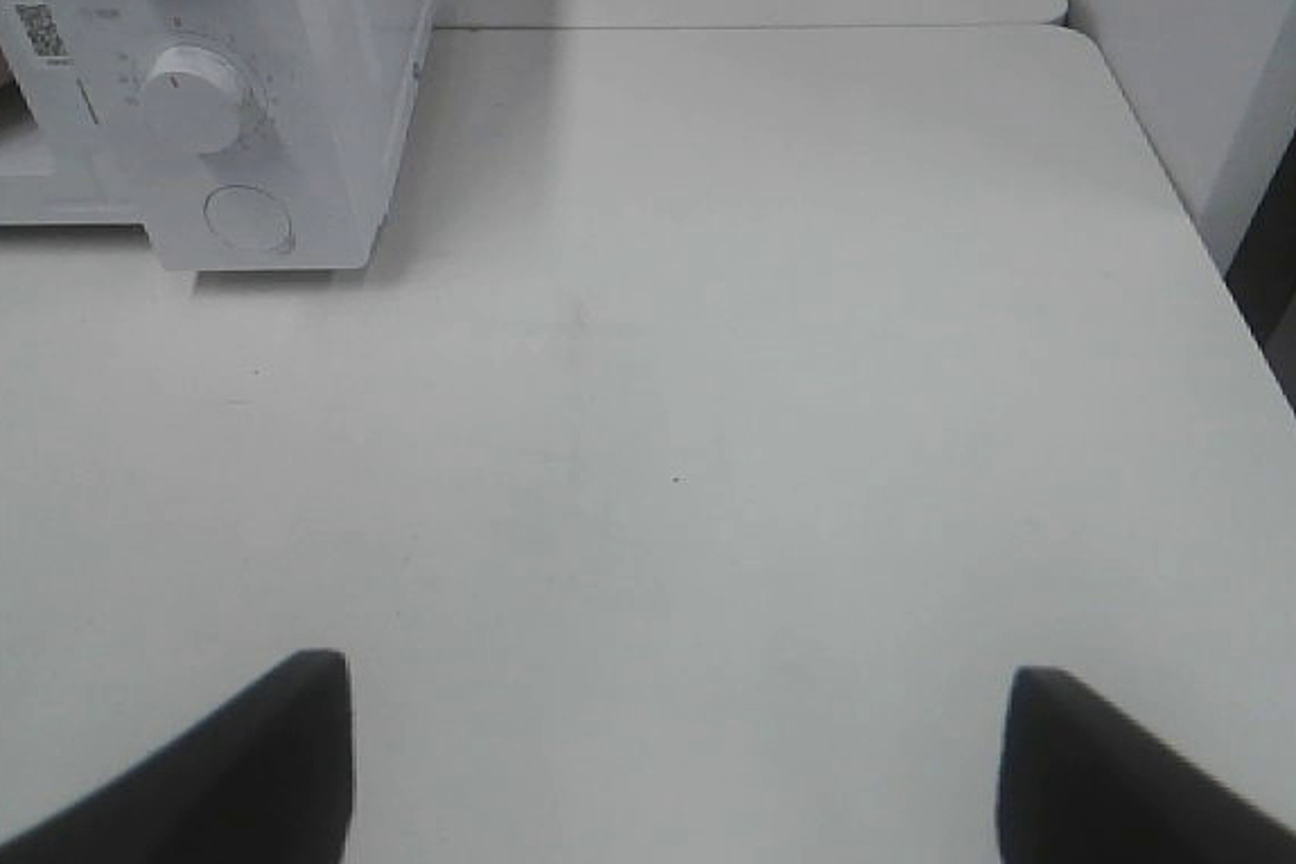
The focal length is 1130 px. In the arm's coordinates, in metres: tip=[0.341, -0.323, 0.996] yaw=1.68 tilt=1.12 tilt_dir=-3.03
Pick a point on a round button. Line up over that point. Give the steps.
Round button: pixel (249, 219)
Spot straight below the gripper: below the image
Gap right in the image ≈ -0.179 m
Gap up in the image ≈ 0.339 m
Image right, in the arm's axes = (cos(yaw), sin(yaw)) = (cos(1.68), sin(1.68)) = (-0.109, 0.994)
Image up, in the arm's axes = (-sin(yaw), cos(yaw)) = (-0.994, -0.109)
Move = gap right * image right + gap up * image up = -0.179 * (-0.109, 0.994) + 0.339 * (-0.994, -0.109) = (-0.317, -0.215) m
Target = tip + move = (0.341, -0.323) + (-0.317, -0.215) = (0.024, -0.538) m
Length of the move = sqrt((-0.317)^2 + (-0.215)^2) = 0.383 m
Lined up before the move (within 0.02 m)? 0.383 >= 0.02, so no
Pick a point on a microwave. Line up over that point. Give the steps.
Microwave: pixel (208, 95)
Spot straight below the gripper: below the image
Gap right in the image ≈ -0.173 m
Gap up in the image ≈ 0.324 m
Image right, in the arm's axes = (cos(yaw), sin(yaw)) = (cos(1.68), sin(1.68)) = (-0.109, 0.994)
Image up, in the arm's axes = (-sin(yaw), cos(yaw)) = (-0.994, -0.109)
Move = gap right * image right + gap up * image up = -0.173 * (-0.109, 0.994) + 0.324 * (-0.994, -0.109) = (-0.303, -0.207) m
Target = tip + move = (0.341, -0.323) + (-0.303, -0.207) = (0.038, -0.530) m
Length of the move = sqrt((-0.303)^2 + (-0.207)^2) = 0.367 m
Lined up before the move (within 0.02 m)? 0.367 >= 0.02, so no
